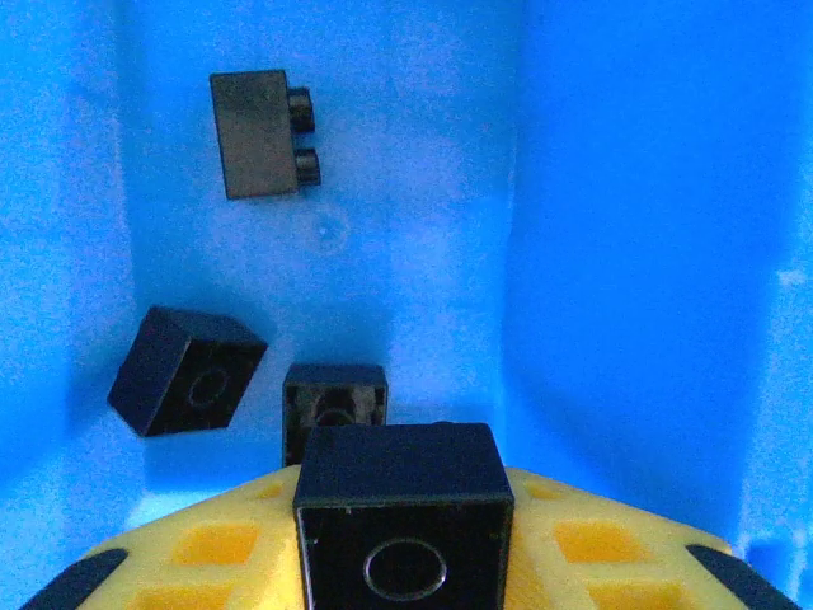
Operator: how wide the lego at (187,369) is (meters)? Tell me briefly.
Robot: Somewhere near 0.036 metres.
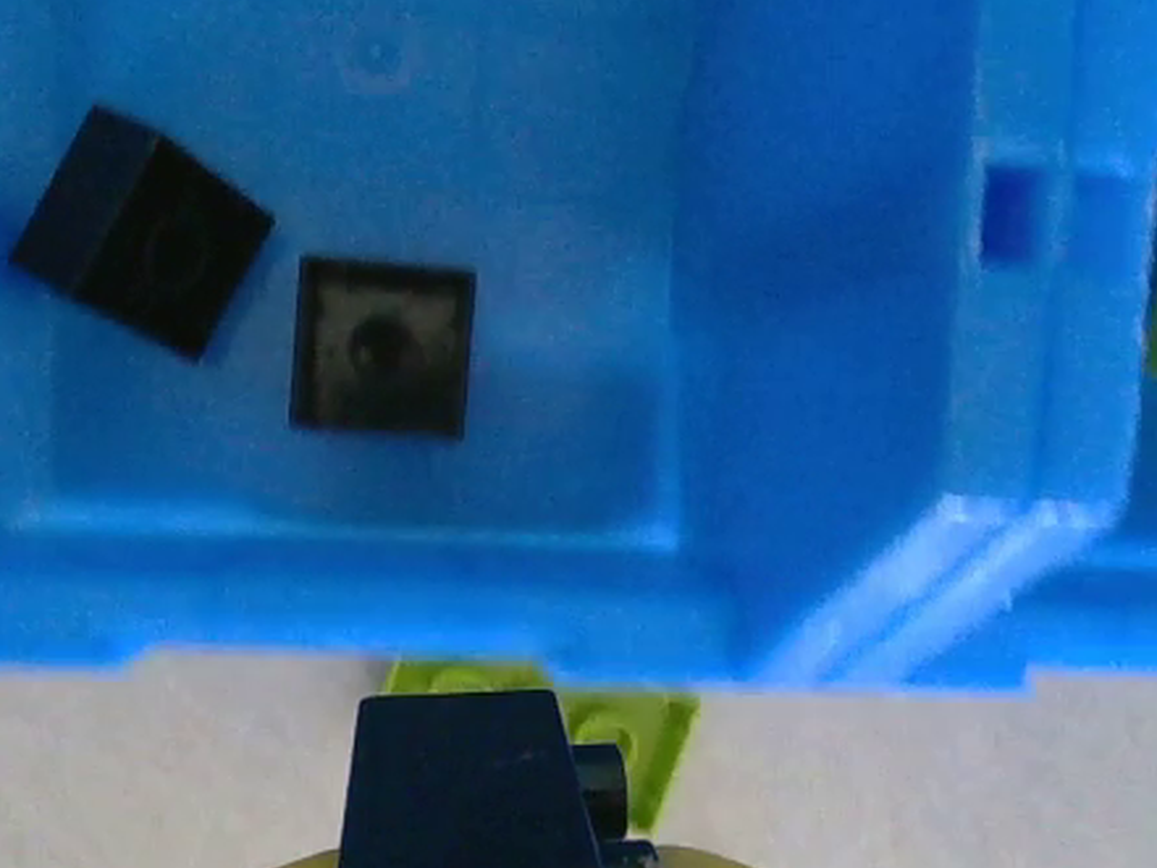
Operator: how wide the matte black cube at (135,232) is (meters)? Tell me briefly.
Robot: Somewhere near 0.035 metres.
